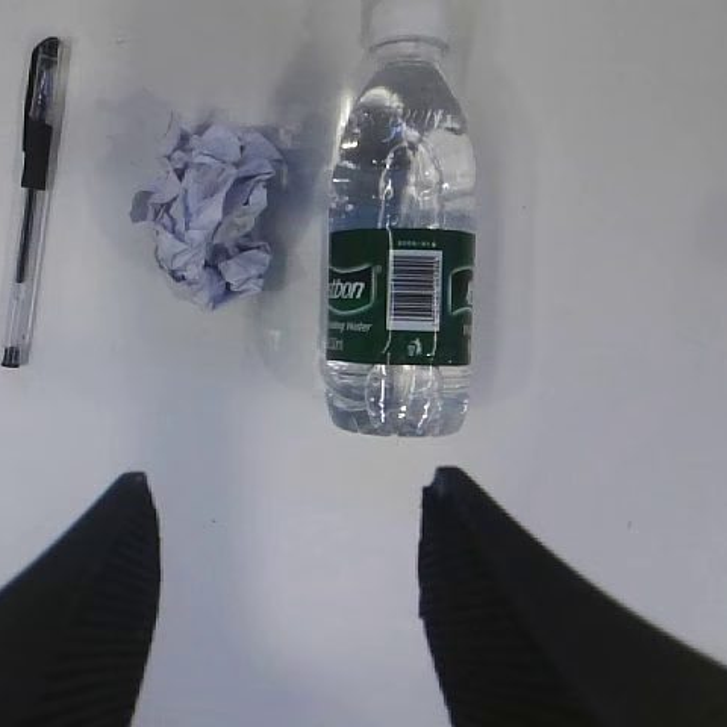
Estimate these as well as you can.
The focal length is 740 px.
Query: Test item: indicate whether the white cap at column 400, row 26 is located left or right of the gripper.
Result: The white cap at column 400, row 26? right.
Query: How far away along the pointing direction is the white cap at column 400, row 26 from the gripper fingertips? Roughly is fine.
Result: 22 cm along the approach axis.
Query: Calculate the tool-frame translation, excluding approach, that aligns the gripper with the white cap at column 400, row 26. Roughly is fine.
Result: You'd move 5 cm to the right and 6 cm up.
